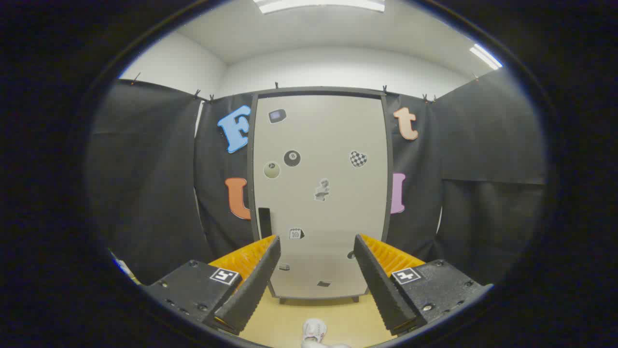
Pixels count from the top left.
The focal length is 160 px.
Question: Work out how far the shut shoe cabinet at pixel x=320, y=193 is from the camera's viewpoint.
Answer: 38.4 centimeters.

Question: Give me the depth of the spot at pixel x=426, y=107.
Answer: 88.9 centimeters.

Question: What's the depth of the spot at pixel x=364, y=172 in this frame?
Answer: 38.0 centimeters.

